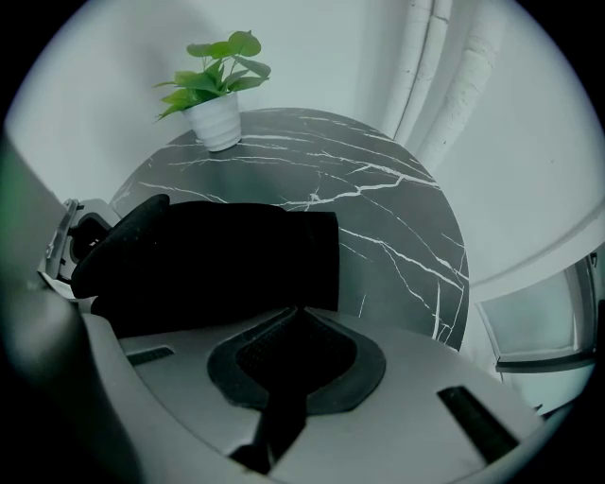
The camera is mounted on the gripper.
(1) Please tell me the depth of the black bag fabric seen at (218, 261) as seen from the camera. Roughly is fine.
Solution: 5 inches
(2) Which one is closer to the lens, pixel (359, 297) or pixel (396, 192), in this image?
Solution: pixel (359, 297)
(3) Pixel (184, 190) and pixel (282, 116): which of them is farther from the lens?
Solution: pixel (282, 116)
